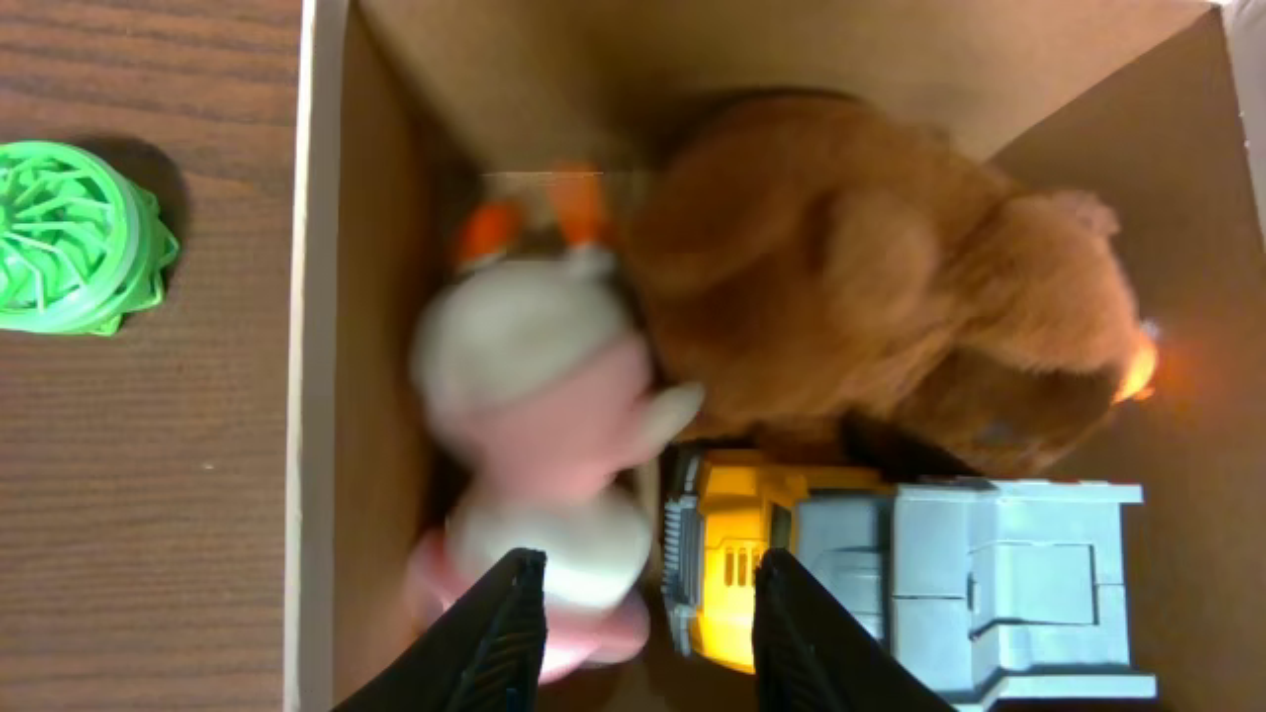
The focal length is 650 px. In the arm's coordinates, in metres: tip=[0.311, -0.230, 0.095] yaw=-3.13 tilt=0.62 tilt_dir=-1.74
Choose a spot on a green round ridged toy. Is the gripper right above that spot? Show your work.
Green round ridged toy: pixel (90, 248)
Where the gripper would land: (603, 539)
Error right in the image ~ -0.136 m
Error up in the image ~ 0.072 m
Image right, in the arm's axes = (cos(yaw), sin(yaw)) = (cos(-3.13), sin(-3.13)) = (-1.000, -0.012)
Image up, in the arm's axes = (-sin(yaw), cos(yaw)) = (0.012, -1.000)
Move = error right * image right + error up * image up = -0.136 * (-1.000, -0.012) + 0.072 * (0.012, -1.000) = (0.137, -0.070) m
New position = tip + move = (0.311, -0.230) + (0.137, -0.070) = (0.448, -0.300) m
Length of the move = sqrt(0.137**2 + (-0.070)**2) = 0.154 m
Lined up (within 0.02 m)? 0.154 >= 0.02, so no
